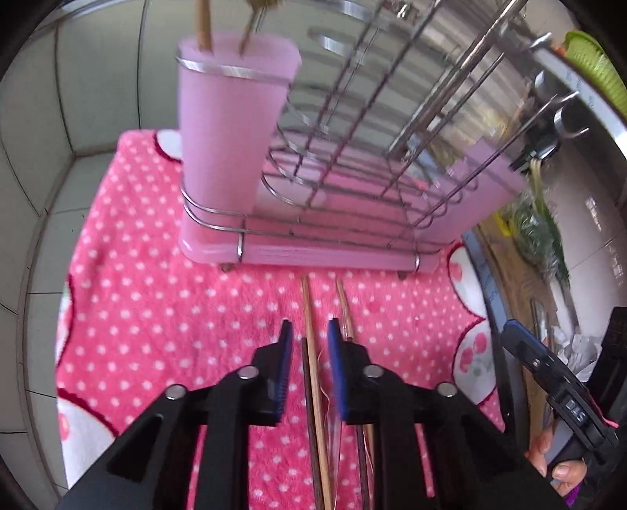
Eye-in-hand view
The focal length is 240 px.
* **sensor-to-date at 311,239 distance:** No date visible.
* **light chopstick pixel:** 309,326
* **the pink dotted cloth at 165,298 depth:** 16.7cm.
